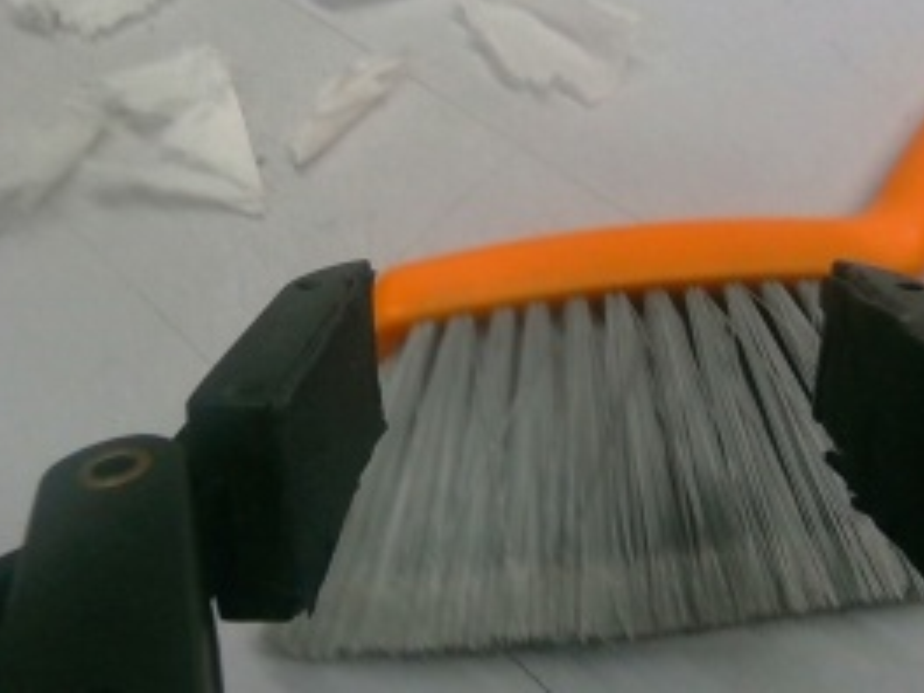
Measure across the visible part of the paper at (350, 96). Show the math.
Real span ≈ 3.9 cm
Endpoints: (291, 147), (397, 56)
Span in the image = √((397 - 291)² + (147 - 56)²) = 140 px
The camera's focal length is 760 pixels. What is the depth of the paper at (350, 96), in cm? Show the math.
Depth = focal length · real span / span in the image = 760 · 3.9 / 140 = 21.2 cm
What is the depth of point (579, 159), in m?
0.195
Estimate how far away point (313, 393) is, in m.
0.076
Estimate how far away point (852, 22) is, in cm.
22.1
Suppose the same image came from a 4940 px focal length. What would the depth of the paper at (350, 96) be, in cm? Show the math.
Depth = focal length · real span / span in the image = 4940 · 3.9 / 140 = 137.6 cm
